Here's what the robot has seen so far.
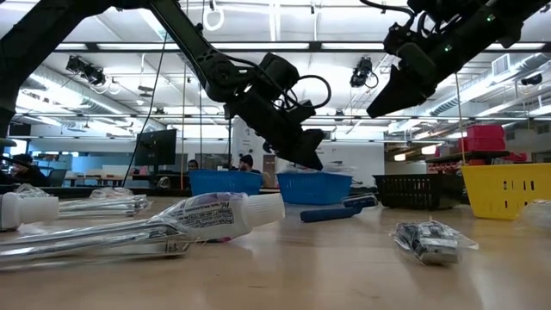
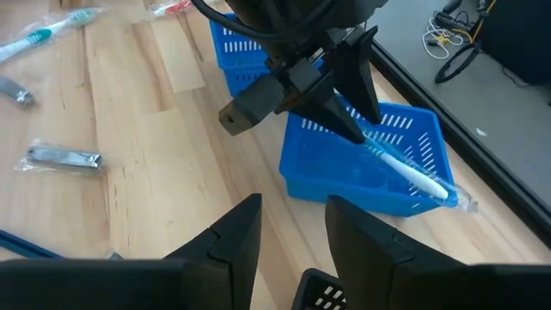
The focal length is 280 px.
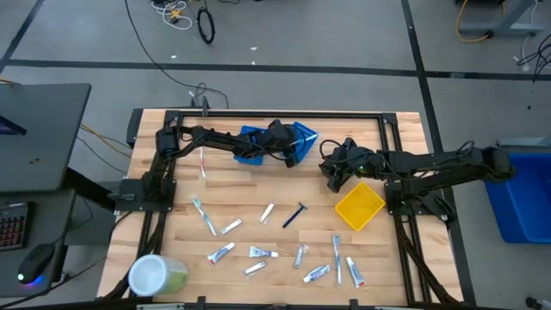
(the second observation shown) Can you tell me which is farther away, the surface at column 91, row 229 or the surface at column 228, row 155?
The surface at column 228, row 155.
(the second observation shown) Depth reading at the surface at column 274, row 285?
9.2 inches.
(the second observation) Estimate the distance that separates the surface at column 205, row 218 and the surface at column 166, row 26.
13.0 inches.
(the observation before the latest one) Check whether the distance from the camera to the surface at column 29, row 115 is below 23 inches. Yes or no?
Yes.
